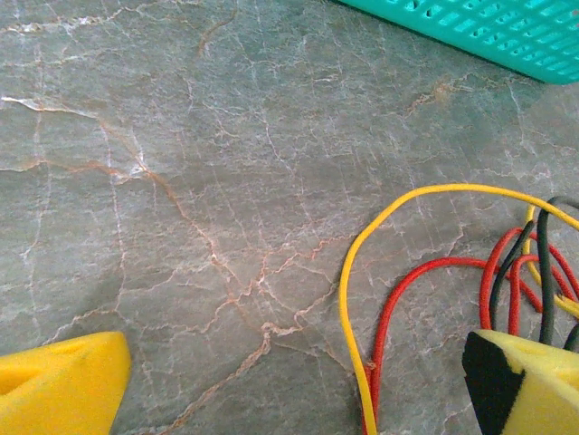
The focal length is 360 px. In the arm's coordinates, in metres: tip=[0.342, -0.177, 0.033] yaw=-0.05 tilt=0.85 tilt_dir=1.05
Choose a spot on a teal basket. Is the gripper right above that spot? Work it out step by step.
Teal basket: pixel (529, 36)
Spot straight below the gripper: (258, 346)
Error right in the picture ≈ 0.128 m
Error up in the picture ≈ 0.142 m
Picture right, in the arm's axes = (cos(yaw), sin(yaw)) = (cos(-0.05), sin(-0.05)) = (0.999, -0.050)
Picture up, in the arm's axes = (-sin(yaw), cos(yaw)) = (0.050, 0.999)
Move = error right · picture right + error up · picture up = 0.128 · (0.999, -0.050) + 0.142 · (0.050, 0.999) = (0.135, 0.135) m
Goal = tip + move = (0.342, -0.177) + (0.135, 0.135) = (0.477, -0.042) m
Length of the move = √(0.135² + 0.135²) = 0.191 m
Lined up (within 0.02 m)? 0.191 ≥ 0.02, so no
